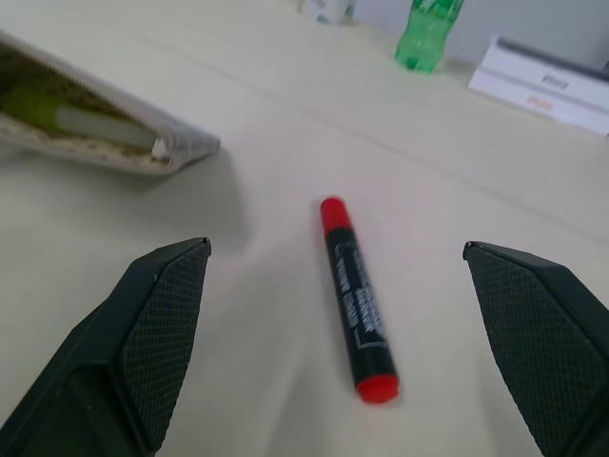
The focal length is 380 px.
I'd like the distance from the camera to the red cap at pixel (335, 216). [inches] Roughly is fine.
It's 8 inches away.
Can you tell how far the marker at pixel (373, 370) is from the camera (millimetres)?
That's 146 millimetres.
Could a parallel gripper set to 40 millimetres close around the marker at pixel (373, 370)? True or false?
true
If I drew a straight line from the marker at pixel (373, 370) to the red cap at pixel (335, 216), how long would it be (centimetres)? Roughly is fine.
They're about 9 centimetres apart.
